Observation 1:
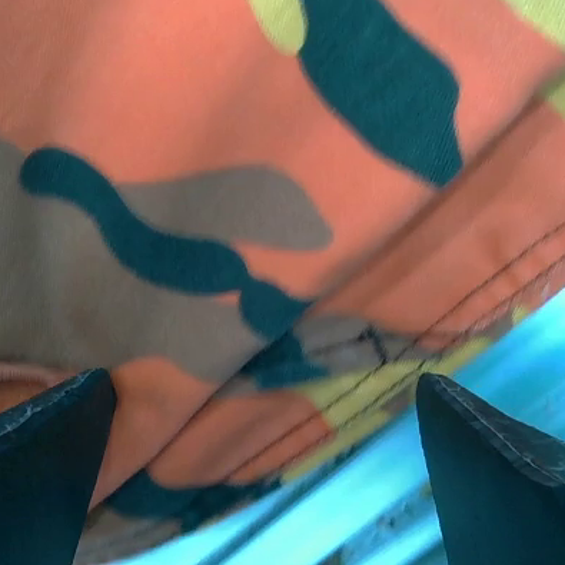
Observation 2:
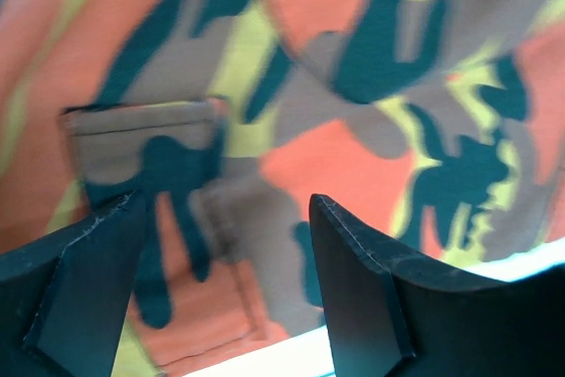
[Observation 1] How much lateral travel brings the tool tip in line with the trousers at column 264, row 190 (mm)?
right 1
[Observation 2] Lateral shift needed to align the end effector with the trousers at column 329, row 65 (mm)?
right 42
